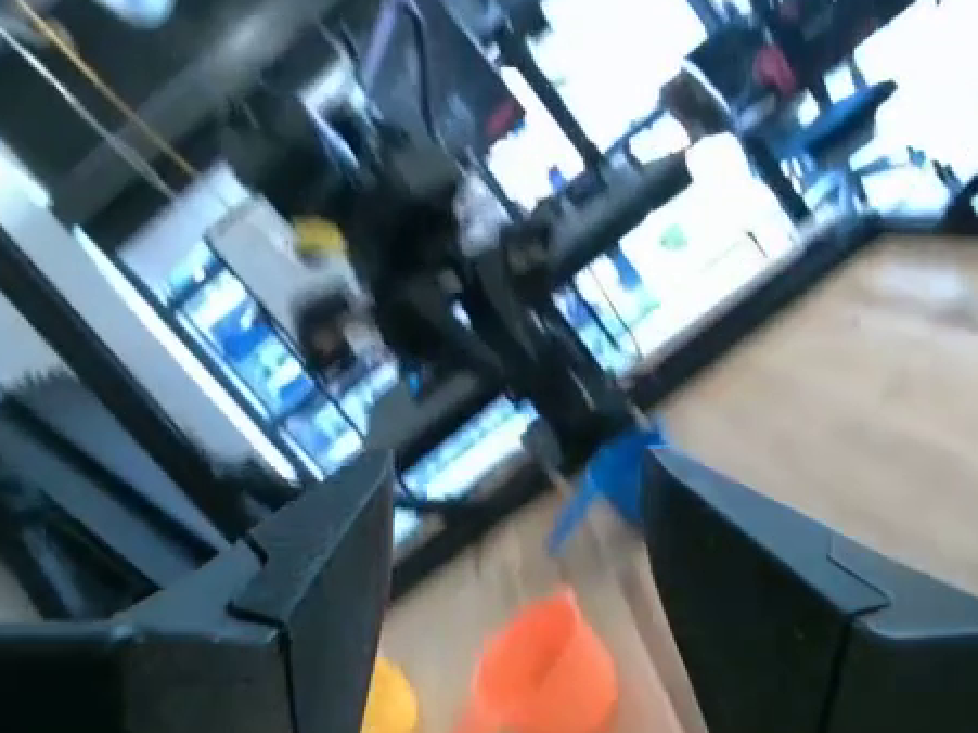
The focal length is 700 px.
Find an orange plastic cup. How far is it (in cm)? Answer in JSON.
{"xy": [543, 701], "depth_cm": 40.7}
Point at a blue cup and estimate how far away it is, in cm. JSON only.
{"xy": [614, 463], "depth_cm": 62.0}
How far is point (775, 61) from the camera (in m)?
2.584
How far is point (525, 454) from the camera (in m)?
0.839
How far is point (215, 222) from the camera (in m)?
3.274
